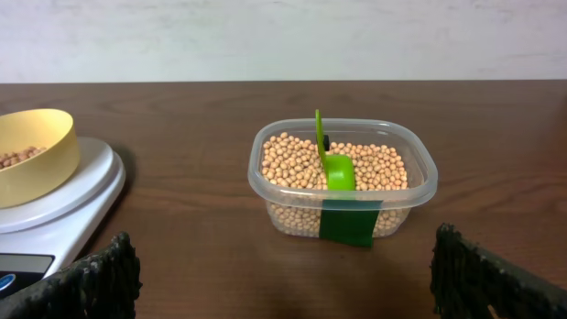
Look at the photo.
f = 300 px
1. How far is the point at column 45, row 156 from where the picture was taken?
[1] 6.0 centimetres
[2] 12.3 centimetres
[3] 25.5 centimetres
3
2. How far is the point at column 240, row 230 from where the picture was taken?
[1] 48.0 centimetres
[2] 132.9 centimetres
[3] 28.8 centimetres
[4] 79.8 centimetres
3
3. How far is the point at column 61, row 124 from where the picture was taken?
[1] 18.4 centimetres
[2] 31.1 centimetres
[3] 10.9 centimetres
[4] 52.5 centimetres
2
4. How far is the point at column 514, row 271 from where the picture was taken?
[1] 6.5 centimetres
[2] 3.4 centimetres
1
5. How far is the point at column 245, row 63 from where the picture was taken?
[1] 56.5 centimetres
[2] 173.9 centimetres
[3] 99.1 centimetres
1
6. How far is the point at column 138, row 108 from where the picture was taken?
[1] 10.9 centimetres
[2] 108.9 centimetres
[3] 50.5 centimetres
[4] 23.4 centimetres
3
